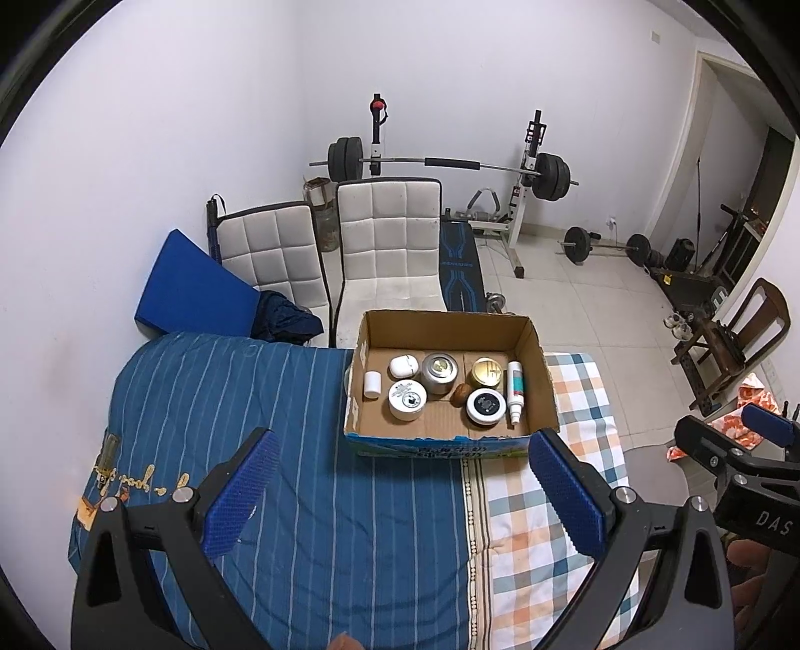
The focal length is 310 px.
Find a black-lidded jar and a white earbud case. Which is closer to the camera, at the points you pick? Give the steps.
Black-lidded jar: pixel (485, 405), depth ≈ 56.2 cm
White earbud case: pixel (402, 366), depth ≈ 63.4 cm
Comparison: 56.2 < 63.4
Answer: black-lidded jar
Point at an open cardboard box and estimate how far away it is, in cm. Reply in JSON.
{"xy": [533, 348], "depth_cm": 56.5}
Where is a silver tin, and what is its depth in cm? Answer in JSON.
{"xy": [440, 372], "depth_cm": 59.3}
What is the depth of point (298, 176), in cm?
177.8
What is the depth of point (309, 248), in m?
1.086
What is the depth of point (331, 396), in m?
0.615
